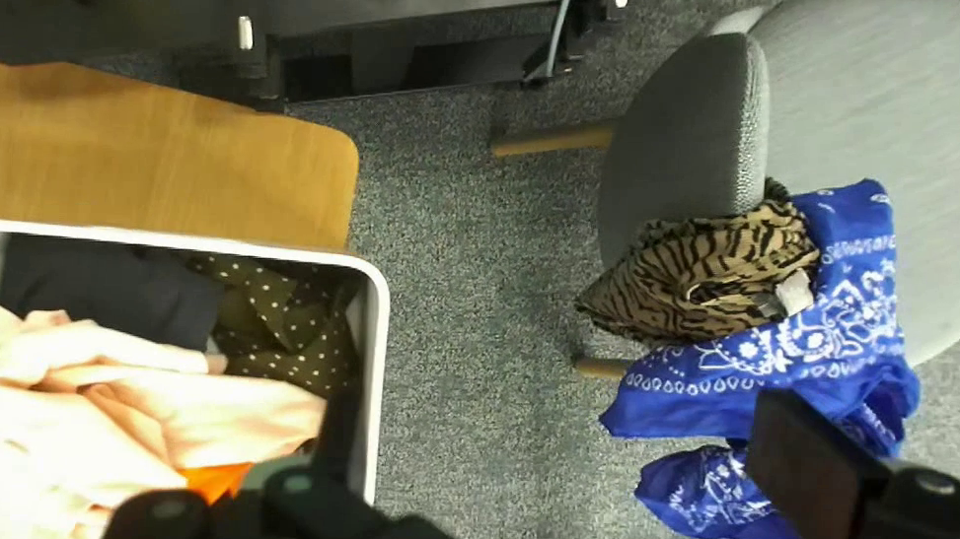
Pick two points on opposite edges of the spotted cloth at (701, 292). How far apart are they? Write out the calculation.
Actual size ≈ 8.8 cm
Edges: (678, 222), (717, 337)
Apparent size = √((717 - 678)² + (337 - 222)²) = 121 px
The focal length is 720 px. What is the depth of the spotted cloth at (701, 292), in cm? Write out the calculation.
Distance = focal length · actual size / apparent size = 720 · 8.8 / 121 = 52.4 cm
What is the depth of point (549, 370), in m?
1.336
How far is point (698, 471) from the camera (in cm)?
55.1
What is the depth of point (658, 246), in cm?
53.2
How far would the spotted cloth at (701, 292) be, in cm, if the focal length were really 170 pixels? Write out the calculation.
Distance = focal length · actual size / apparent size = 170 · 8.8 / 121 = 12.4 cm
